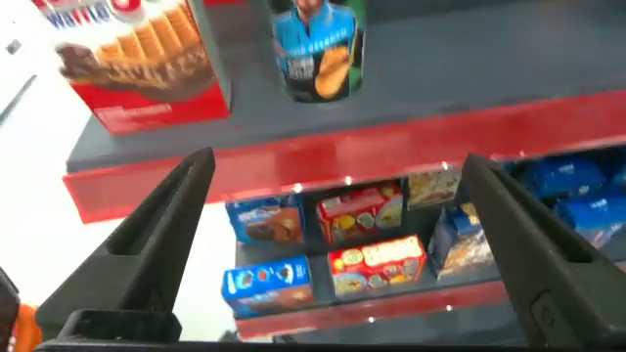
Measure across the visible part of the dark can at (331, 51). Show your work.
Real size ≈ 5.9 cm
Opposite edges: (276, 51), (362, 51)
Apparent size = 362 − 276 = 86 px
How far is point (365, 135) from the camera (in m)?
0.229
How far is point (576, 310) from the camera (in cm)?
7.0
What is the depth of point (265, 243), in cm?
60.7
